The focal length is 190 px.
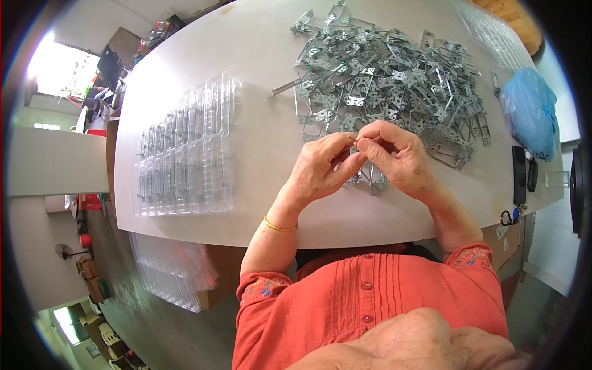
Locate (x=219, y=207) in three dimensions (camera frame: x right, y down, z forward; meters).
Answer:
(-0.176, 0.039, 0.404)

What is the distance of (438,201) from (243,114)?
440 mm

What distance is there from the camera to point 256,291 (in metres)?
0.298

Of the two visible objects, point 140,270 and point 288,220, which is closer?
point 288,220

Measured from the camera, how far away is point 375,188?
33.8 cm

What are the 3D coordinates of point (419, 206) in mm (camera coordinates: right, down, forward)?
(257, 36, 338)

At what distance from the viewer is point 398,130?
203 millimetres

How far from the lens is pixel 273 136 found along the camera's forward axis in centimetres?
40.1

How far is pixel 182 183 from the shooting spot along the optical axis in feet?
1.378

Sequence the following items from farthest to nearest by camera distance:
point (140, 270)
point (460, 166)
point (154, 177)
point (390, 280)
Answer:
point (140, 270) → point (154, 177) → point (460, 166) → point (390, 280)

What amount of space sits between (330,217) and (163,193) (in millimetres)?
459

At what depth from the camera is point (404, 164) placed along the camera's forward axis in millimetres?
212

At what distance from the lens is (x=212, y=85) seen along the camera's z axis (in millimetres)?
399

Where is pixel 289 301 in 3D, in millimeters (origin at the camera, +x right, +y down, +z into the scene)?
(-12, 176, 262)

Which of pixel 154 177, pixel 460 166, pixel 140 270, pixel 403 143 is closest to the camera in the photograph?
pixel 403 143

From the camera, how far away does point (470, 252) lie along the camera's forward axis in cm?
21.9

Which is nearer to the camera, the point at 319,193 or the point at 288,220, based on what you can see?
the point at 319,193

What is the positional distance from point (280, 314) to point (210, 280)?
0.567 m

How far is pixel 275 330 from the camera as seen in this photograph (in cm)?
21.0

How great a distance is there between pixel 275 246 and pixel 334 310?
0.162 metres

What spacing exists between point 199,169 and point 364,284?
1.388 feet

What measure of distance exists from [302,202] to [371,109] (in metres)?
0.229

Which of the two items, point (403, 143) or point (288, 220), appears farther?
point (288, 220)
